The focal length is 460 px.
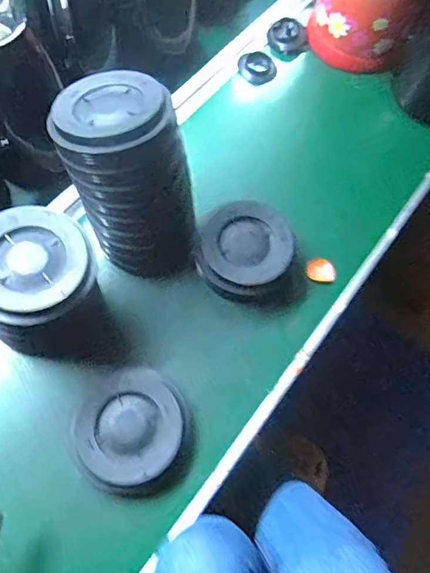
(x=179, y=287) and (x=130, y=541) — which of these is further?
(x=179, y=287)

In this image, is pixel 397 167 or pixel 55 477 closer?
pixel 55 477

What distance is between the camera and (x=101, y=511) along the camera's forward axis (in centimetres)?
48.1

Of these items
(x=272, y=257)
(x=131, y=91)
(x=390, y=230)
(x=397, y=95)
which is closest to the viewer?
(x=131, y=91)

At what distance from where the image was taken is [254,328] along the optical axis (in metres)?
0.55

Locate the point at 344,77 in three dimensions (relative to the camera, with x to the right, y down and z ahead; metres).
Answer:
(0.210, -0.338, 0.733)

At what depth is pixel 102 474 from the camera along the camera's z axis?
46.2cm

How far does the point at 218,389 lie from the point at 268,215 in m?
0.22

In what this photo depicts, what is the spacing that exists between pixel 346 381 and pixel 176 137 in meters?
1.30

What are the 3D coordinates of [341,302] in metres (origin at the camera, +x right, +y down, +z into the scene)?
(0.158, 0.019, 0.576)

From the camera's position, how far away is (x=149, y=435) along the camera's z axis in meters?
0.48

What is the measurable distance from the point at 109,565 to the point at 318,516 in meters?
0.22

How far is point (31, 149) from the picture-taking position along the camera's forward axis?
54.9 cm

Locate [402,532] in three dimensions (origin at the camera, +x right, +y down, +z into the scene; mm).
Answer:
(626, 819, 1555)

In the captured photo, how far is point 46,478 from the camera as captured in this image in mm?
485

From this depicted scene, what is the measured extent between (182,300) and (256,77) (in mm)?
380

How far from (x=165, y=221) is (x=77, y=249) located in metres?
0.11

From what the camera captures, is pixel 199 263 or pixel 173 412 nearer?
pixel 173 412

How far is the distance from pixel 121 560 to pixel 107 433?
12.8cm

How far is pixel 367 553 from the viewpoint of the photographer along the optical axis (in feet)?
1.32

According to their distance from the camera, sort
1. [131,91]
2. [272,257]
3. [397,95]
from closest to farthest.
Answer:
[131,91]
[272,257]
[397,95]

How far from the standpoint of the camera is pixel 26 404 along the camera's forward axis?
1.680 feet

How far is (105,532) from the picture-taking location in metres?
0.48
